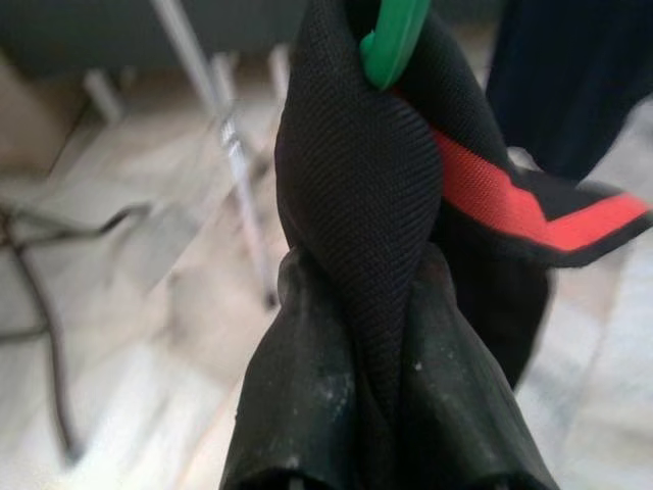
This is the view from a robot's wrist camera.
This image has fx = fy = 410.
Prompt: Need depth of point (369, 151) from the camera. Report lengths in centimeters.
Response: 6.3 cm.

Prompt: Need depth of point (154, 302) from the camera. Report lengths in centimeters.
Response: 89.4 cm.

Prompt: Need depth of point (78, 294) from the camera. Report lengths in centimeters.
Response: 92.5 cm.

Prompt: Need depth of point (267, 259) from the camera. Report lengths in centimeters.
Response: 93.4 cm.

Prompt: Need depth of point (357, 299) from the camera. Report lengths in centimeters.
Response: 6.4 cm.

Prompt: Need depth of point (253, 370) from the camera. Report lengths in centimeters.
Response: 6.4 cm.

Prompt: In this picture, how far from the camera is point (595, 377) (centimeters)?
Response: The depth is 73.4 cm.

